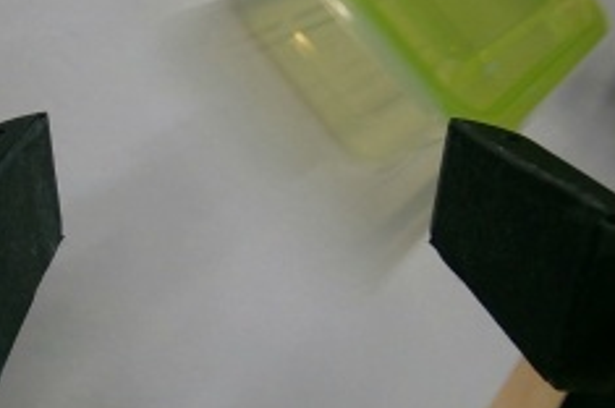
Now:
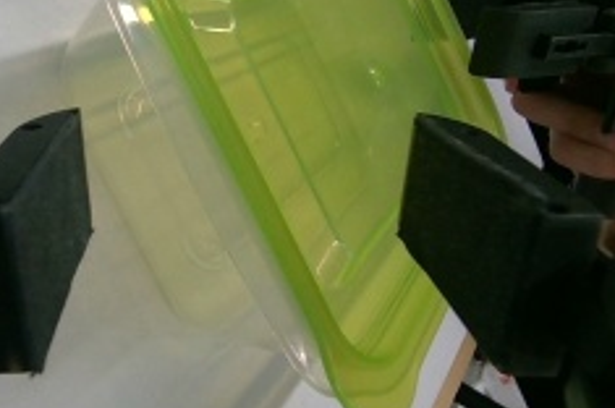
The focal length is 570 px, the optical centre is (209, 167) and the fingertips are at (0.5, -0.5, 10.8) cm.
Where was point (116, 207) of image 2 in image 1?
[290, 86]
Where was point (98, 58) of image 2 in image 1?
out of view
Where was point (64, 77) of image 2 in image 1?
[241, 12]
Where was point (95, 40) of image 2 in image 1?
out of view
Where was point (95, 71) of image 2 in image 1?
[263, 6]
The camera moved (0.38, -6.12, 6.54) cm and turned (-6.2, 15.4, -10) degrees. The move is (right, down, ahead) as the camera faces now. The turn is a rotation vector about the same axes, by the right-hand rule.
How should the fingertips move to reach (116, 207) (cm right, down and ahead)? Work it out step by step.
Match in image 1: (290, 86)
Lens distortion: small
Without the rotation = (290, 86) rotated by (6.2, -15.4, 10) degrees = (155, 25)
Parallax in y = 25 - 207 = -182 px
Pixels from centre = 25 - 167 = -142 px
Depth = (focal length * move down - pixels from centre * move ahead) / parallax = (570 * (-6.12) - (-142) * 6.54) / (-182) = (-3488.4 - (-928.68)) / (-182) = -2559.72 / (-182) = 14.1 cm
Right of the camera = (x - centre x) * depth / focal length = (116 - 209) * 14.1 / 570 = -2.3 cm
Down from the camera = (y - centre y) * depth / focal length = (207 - 167) * 14.1 / 570 = 1.0 cm
Offset = (right, down, depth) - fingertips = (-2.3, 1.0, 14.1) - (0.5, -0.5, 10.8) = (-2.8, 1.5, 3.3) cm
Would closing now pinch that exact spot? no
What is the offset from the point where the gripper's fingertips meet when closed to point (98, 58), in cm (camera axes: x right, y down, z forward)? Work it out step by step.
Match in image 1: out of view, so can't triangulate
Depth ≈ 13.8 cm
Right of the camera = (x - centre x) * depth / focal length = (98 - 209) * 13.8 / 570 = -2.7 cm
Down from the camera = (y - centre y) * depth / focal length = (58 - 167) * 13.8 / 570 = -2.6 cm
Offset = (right, down, depth) - fingertips = (-2.7, -2.6, 13.8) - (0.5, -0.5, 10.8) = (-3.2, -2.1, 3.0) cm
Would closing now pinch that exact spot? no
